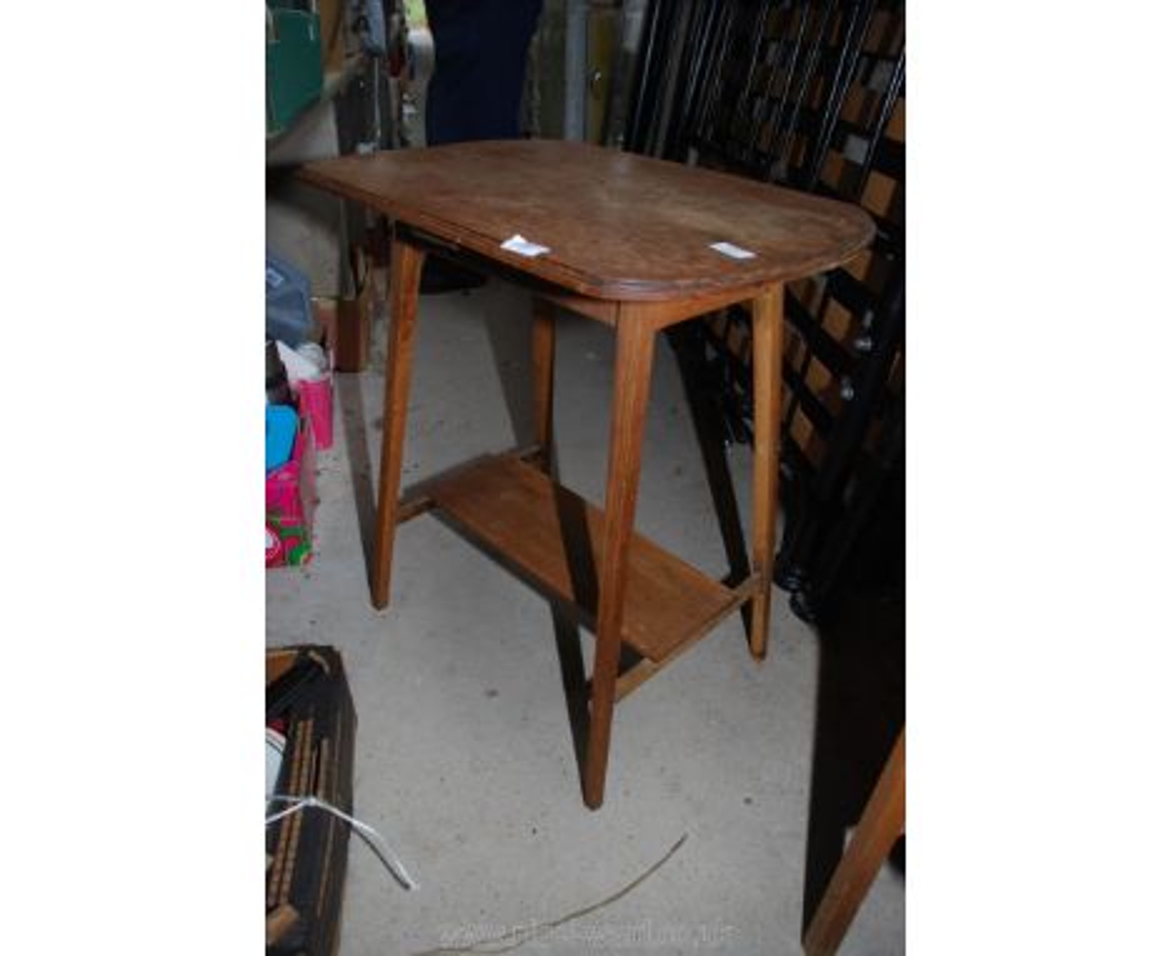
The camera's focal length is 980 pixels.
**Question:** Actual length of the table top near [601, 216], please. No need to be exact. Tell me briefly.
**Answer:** Physically, the table top near [601, 216] is about 2 feet in length.

